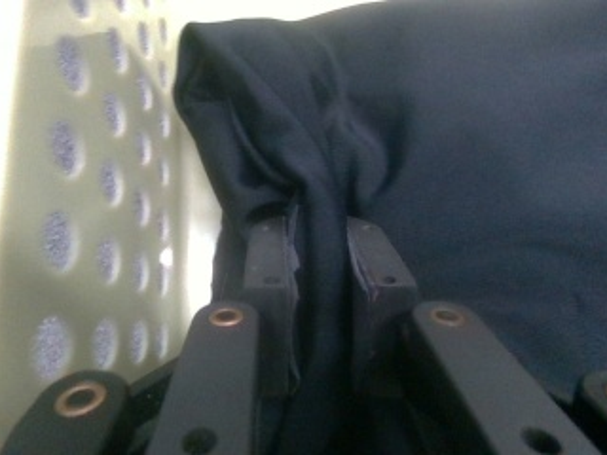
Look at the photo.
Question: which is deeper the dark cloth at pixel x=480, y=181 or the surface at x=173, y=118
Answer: dark cloth at pixel x=480, y=181

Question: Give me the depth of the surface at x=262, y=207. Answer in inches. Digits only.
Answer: 4.0

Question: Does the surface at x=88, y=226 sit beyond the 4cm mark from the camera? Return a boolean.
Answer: true

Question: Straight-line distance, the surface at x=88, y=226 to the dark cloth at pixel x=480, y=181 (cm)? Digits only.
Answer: 11.4

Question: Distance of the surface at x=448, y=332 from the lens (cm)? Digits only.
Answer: 7.0

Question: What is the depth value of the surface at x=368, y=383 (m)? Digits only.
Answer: 0.080

